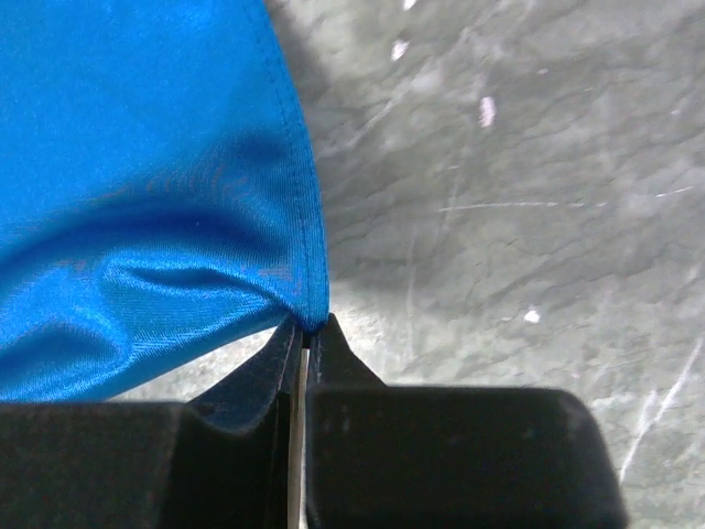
(1) What distance is the spot at (250, 342) from the camera at? Measure in millimetres. Just the number.
Solution: 178
(2) What is the depth value of the spot at (451, 60)? Measure in millimetres. Just the number.
Solution: 138
(3) how far away is the spot at (74, 66) from the camera in this shot
Measure in millimetres. Just the number.
Solution: 151
(4) Estimate, in the real 3D scene, the distance from the spot at (121, 333) to the spot at (391, 140). Measure in millimetres. Just the number.
Solution: 120
(5) Please report the distance between the lens and the spot at (429, 193). Measure in millimetres. Just the number.
Solution: 152
(6) Work out how much farther the spot at (121, 333) lies from the camera than the spot at (701, 78) does. Measure in millimetres. Just the number.
Solution: 42
